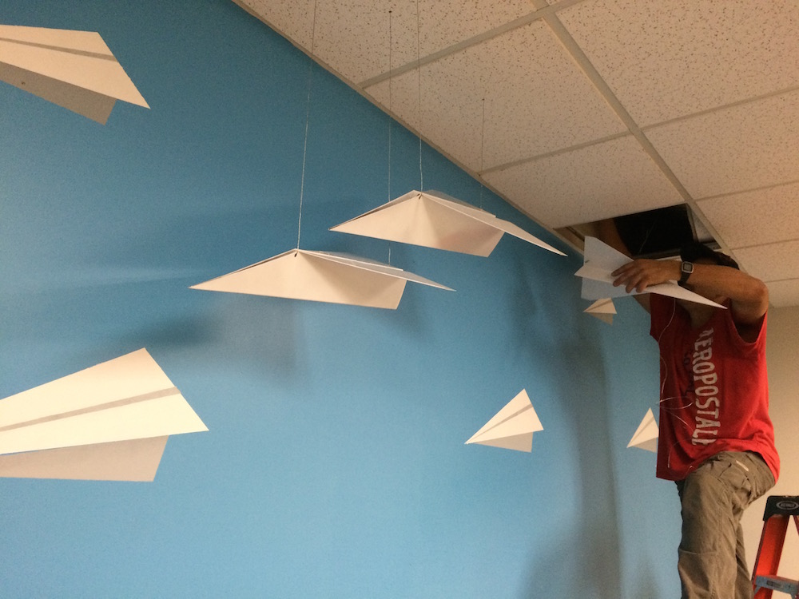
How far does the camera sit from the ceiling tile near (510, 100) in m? 1.54
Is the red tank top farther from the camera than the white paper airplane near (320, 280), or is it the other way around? red tank top
